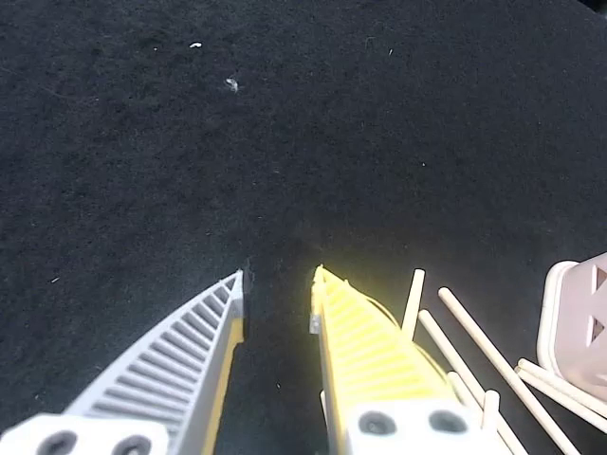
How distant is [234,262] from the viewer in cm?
19.2

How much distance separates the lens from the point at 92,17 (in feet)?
0.730

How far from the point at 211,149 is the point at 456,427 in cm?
16.7

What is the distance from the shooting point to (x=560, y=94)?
285 millimetres

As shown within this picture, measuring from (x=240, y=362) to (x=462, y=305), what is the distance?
0.109 metres

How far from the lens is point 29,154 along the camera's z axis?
0.619ft

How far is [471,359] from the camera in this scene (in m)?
0.199

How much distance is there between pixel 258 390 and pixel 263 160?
0.106 meters

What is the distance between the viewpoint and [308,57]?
0.247 m

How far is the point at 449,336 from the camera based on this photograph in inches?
7.94

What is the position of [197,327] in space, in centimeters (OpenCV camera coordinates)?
(-2.3, 2.6, 10.7)

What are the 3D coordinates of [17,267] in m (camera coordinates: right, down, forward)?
(-0.108, 0.018, 0.171)

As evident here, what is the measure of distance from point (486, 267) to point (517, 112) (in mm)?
111

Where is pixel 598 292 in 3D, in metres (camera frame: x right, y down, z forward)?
(0.133, 0.031, 0.187)

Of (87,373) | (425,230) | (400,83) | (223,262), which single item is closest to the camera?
(87,373)

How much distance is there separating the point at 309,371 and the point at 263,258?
0.052 metres

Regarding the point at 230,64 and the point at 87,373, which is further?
the point at 230,64

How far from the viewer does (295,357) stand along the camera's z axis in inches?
7.16

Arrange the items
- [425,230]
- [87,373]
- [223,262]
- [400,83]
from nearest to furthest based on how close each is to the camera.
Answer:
1. [87,373]
2. [223,262]
3. [425,230]
4. [400,83]

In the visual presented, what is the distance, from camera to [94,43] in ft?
0.712

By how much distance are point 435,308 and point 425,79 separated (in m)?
0.139

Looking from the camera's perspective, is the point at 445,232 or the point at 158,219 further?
the point at 445,232
